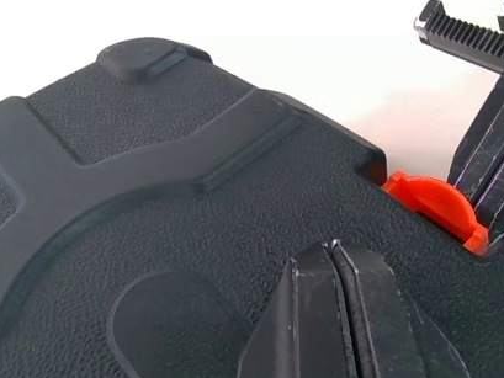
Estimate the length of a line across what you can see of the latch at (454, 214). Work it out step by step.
Actual span ~ 2.8 cm
Edge pixels: (394, 172), (487, 237)
Span in the image = sqrt((487 - 394)**2 + (237 - 172)**2) = 113 px
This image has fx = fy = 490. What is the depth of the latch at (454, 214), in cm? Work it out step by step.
Distance = focal length * actual span / span in the image = 490 * 2.8 / 113 = 12.1 cm
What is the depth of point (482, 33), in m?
0.151
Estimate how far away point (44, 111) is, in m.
0.150
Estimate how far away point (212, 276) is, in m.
0.108
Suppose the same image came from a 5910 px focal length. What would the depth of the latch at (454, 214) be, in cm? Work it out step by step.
Distance = focal length * actual span / span in the image = 5910 * 2.8 / 113 = 146.4 cm
